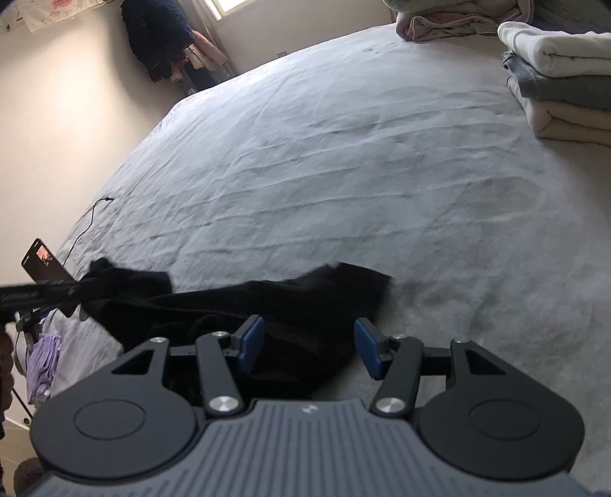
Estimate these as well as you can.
Quick one: depth of pixel 307,336?
[A] 9.1 centimeters
[B] 18.9 centimeters
=> [B]
distance from pixel 465,173 to pixel 321,376?
[A] 12.8 centimeters
[B] 25.0 centimeters
=> [B]
For pixel 144,98 and pixel 321,376, whose distance to the camera is larger?
[A] pixel 321,376
[B] pixel 144,98
=> [B]
Kindly provide the distance between pixel 261,256 and pixel 223,183.
[A] 55.2 centimeters
[B] 22.4 centimeters
[C] 14.3 centimeters
[D] 35.2 centimeters
=> [B]
